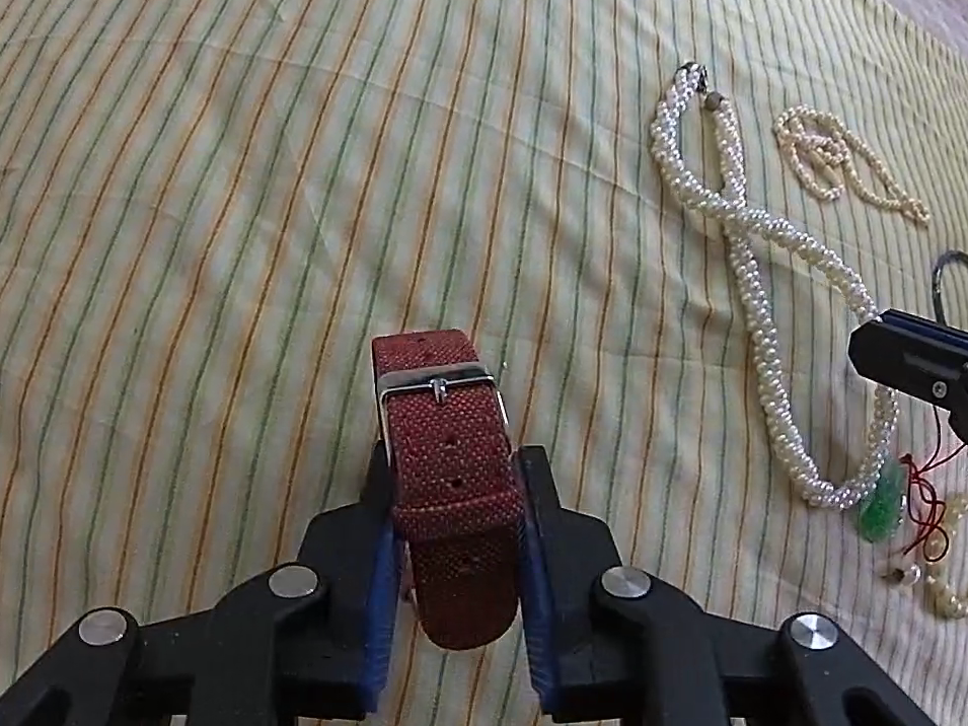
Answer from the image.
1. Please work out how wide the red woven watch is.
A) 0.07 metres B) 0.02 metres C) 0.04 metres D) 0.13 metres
B
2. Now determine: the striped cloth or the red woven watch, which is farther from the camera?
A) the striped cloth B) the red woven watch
A
